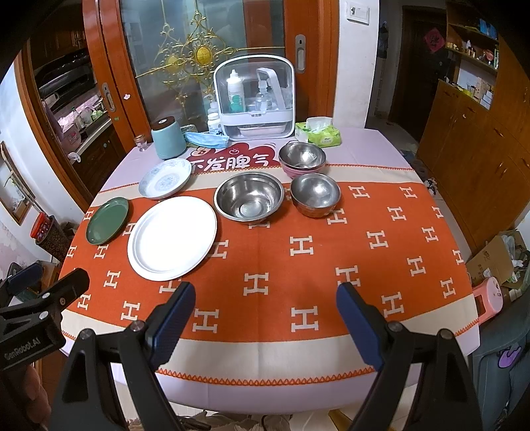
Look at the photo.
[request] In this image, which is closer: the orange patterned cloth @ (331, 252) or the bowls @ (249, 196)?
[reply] the orange patterned cloth
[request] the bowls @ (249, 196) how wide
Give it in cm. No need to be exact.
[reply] 15 cm
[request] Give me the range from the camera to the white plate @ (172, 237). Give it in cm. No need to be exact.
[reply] 43 cm
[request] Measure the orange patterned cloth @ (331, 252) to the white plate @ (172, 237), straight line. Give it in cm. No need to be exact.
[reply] 35 cm
